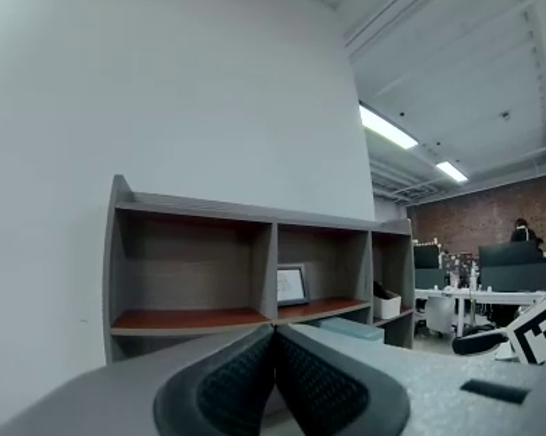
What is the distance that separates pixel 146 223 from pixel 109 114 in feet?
1.020

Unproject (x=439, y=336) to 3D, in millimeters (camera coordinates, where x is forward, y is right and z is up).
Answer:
(2196, 2286, -1601)

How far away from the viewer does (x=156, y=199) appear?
44.1cm

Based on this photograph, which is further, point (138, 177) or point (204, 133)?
point (204, 133)

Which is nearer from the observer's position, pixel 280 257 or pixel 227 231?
pixel 227 231

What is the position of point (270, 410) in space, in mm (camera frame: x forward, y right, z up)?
(476, -3, -557)

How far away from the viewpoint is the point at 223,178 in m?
0.549

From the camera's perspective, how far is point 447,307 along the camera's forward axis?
2148 millimetres

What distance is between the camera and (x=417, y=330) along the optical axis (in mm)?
2518

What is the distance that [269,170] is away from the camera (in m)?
0.620

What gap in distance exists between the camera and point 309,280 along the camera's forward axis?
24.01 inches

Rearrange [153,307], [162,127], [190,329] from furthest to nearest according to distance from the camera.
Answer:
[162,127]
[153,307]
[190,329]

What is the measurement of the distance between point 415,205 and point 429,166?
1810mm

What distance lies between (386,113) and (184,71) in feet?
8.247

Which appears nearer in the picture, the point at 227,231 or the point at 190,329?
the point at 190,329

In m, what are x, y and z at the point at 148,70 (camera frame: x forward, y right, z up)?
(0.487, -0.360, 0.435)

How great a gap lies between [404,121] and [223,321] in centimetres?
305.8

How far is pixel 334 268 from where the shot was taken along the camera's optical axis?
66.1 cm

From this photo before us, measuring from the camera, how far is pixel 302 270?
0.590 m

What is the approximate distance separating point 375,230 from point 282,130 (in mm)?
434

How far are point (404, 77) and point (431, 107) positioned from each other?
38.83 inches

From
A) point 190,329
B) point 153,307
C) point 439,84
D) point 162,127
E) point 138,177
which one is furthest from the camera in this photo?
point 439,84

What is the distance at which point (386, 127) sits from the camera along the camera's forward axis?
1871mm
